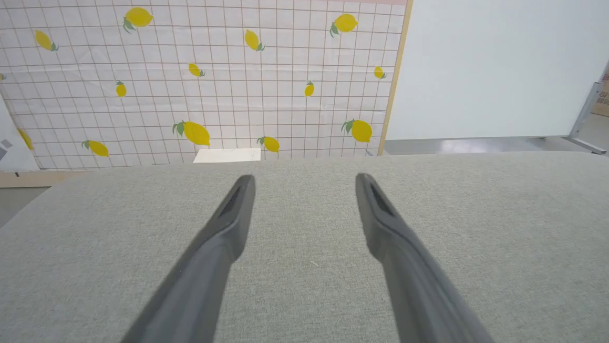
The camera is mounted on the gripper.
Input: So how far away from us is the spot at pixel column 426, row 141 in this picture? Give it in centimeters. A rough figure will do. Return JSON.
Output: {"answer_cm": 123}
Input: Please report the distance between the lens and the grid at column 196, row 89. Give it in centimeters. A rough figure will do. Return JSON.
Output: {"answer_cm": 78}
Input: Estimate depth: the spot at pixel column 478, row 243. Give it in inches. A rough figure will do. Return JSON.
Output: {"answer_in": 10}
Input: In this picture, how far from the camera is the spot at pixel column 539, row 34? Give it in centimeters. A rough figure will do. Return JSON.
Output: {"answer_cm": 104}
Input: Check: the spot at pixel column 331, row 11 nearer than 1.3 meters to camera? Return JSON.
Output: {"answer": true}
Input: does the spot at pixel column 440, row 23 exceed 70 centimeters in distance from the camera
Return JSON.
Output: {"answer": true}
